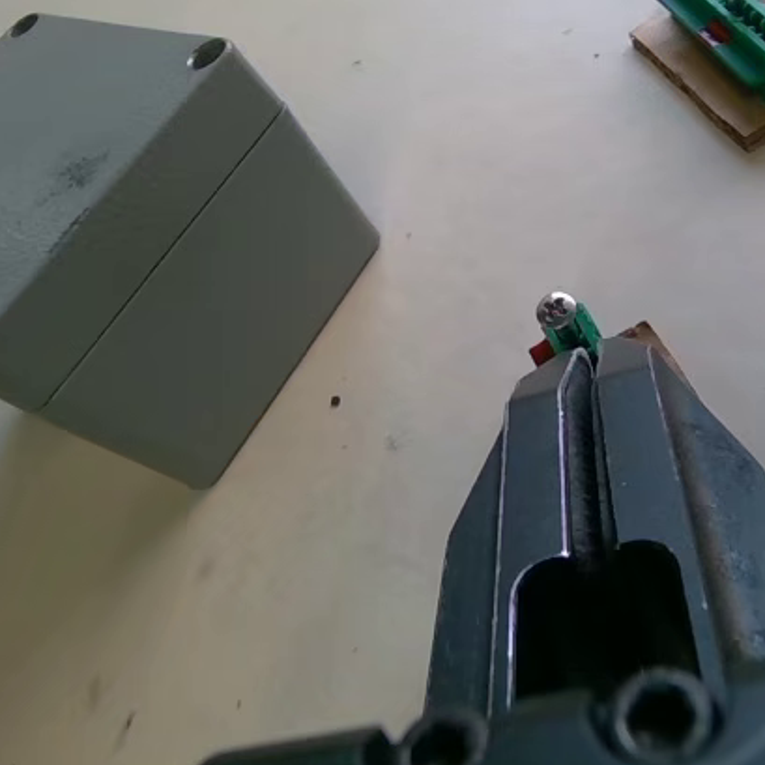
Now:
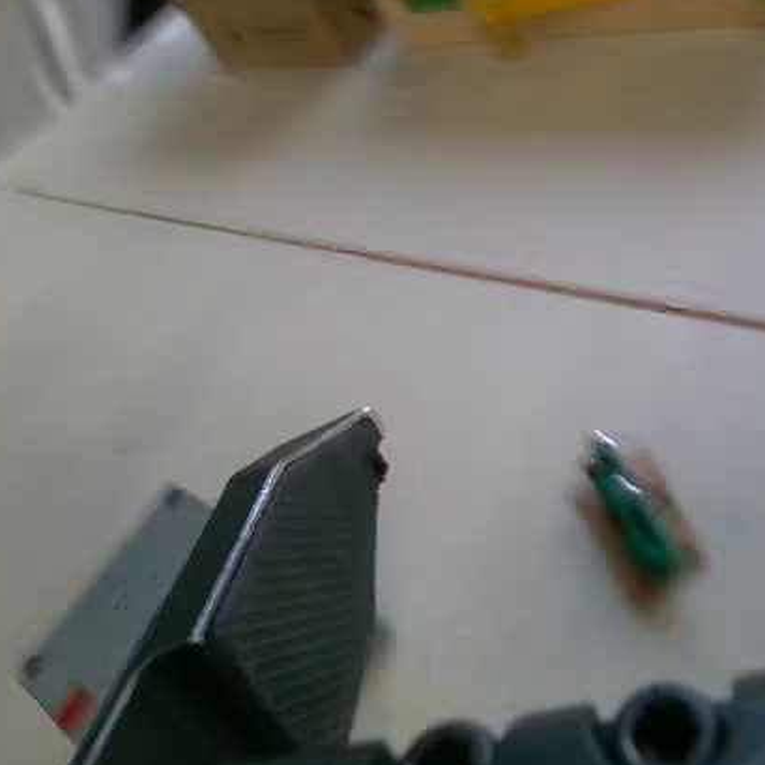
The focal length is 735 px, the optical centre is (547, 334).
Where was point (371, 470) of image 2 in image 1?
on the gripper
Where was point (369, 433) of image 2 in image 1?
on the gripper
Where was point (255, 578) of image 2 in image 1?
on the gripper
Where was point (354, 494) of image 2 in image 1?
on the gripper
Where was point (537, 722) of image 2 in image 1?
on the gripper
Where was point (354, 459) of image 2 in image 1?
on the gripper
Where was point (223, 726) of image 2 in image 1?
on the gripper
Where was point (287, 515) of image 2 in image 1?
on the gripper
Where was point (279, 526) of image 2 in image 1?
on the gripper
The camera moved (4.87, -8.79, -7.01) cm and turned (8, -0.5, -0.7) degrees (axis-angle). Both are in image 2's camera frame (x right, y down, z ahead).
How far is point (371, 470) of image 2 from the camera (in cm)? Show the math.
Same point in image 1: it moves with the camera, so can't triangulate
Depth by eye ≈ 10.5 cm
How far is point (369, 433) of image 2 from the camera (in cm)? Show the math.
Same point in image 1: it moves with the camera, so can't triangulate
Depth by eye ≈ 10.7 cm
